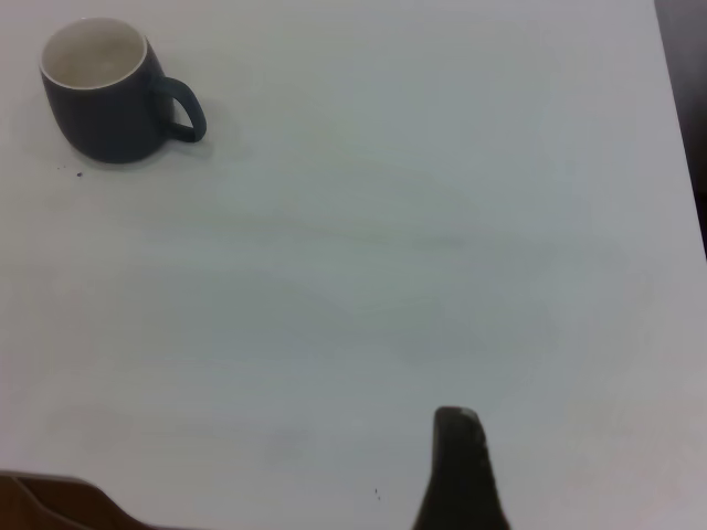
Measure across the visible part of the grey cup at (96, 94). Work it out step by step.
Actual span ≈ 8.9 cm
Endpoints: (52, 109), (162, 72)
Apparent span = √((162 − 52)² + (109 − 72)²) = 116 px
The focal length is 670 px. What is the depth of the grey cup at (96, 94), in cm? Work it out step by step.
Distance from the camera = focal length × actual span ÷ apparent span = 670 × 8.9 ÷ 116 = 51.4 cm
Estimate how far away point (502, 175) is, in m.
0.581
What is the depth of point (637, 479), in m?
0.458
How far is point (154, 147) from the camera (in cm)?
57.7
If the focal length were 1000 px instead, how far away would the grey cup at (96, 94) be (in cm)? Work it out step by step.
Distance from the camera = focal length × actual span ÷ apparent span = 1000 × 8.9 ÷ 116 = 76.7 cm
